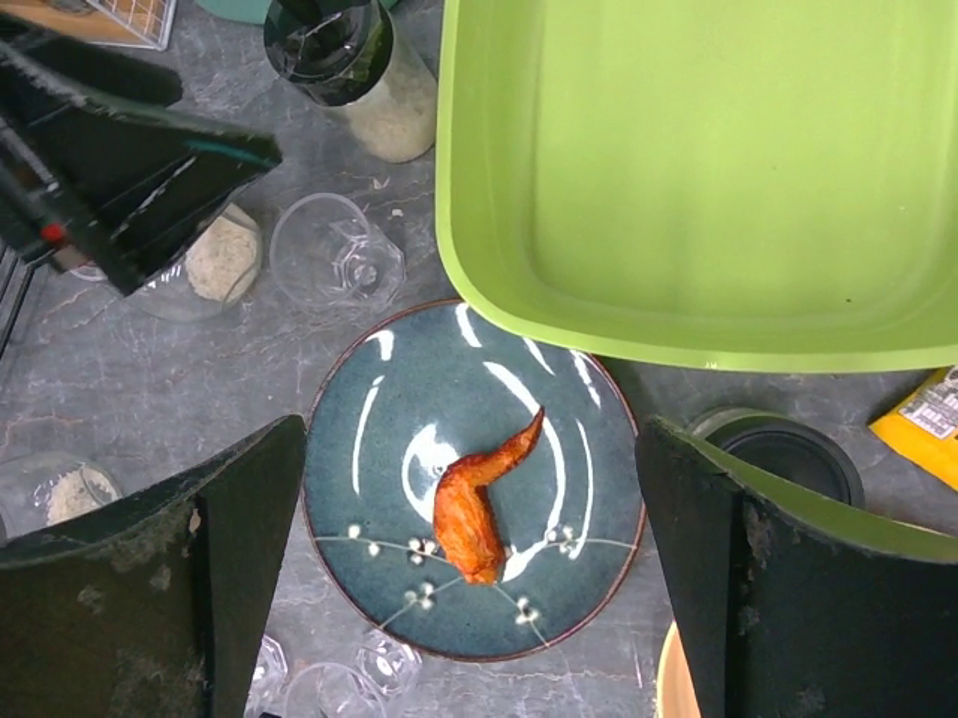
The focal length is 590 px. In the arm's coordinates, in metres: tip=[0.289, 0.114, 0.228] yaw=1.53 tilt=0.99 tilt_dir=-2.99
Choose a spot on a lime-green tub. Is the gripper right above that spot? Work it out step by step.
Lime-green tub: pixel (686, 183)
Going straight down, the gripper lands at: (566, 417)
Offset right in the picture ≈ 0.073 m
Offset up in the picture ≈ 0.135 m
Picture right, in the arm's axes = (cos(yaw), sin(yaw)) = (cos(1.53), sin(1.53)) = (0.041, 0.999)
Picture up, in the arm's axes = (-sin(yaw), cos(yaw)) = (-0.999, 0.041)
Move = offset right * picture right + offset up * picture up = 0.073 * (0.041, 0.999) + 0.135 * (-0.999, 0.041) = (-0.132, 0.078) m
New position = tip + move = (0.289, 0.114) + (-0.132, 0.078) = (0.157, 0.192) m
Distance to move = sqrt((-0.132)^2 + 0.078^2) = 0.153 m
Lined up (within 0.02 m)? 0.153 >= 0.02, so no
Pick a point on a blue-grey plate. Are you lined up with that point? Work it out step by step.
Blue-grey plate: pixel (437, 385)
Going straight down, the gripper lands at: (566, 417)
Offset right in the picture ≈ -0.080 m
Offset up in the picture ≈ 0.020 m
Picture right, in the arm's axes = (cos(yaw), sin(yaw)) = (cos(1.53), sin(1.53)) = (0.041, 0.999)
Picture up, in the arm's axes = (-sin(yaw), cos(yaw)) = (-0.999, 0.041)
Move = offset right * picture right + offset up * picture up = -0.080 * (0.041, 0.999) + 0.020 * (-0.999, 0.041) = (-0.023, -0.079) m
New position = tip + move = (0.289, 0.114) + (-0.023, -0.079) = (0.266, 0.035) m
Distance to move = sqrt((-0.023)^2 + (-0.079)^2) = 0.082 m
Lined up (within 0.02 m)? 0.082 >= 0.02, so no
